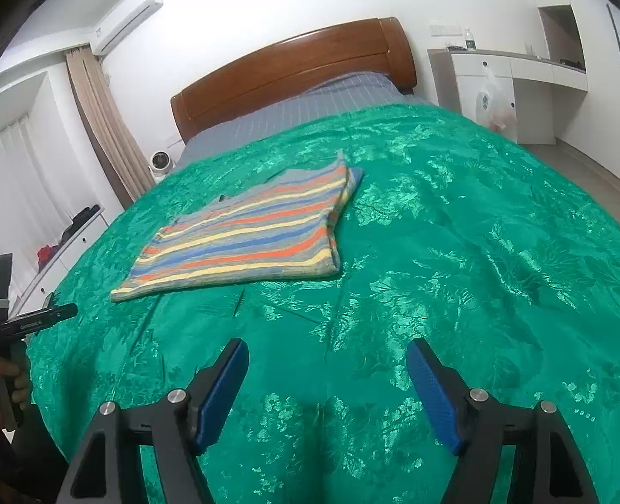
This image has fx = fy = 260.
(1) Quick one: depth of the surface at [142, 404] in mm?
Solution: Around 169 millimetres.
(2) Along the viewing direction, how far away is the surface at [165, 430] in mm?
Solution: Around 53 millimetres.
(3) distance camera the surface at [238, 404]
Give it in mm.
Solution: Close to 158 millimetres.
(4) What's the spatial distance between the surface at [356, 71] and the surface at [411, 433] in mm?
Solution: Just about 1797 millimetres.
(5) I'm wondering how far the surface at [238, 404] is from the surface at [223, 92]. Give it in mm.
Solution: Approximately 2001 millimetres.
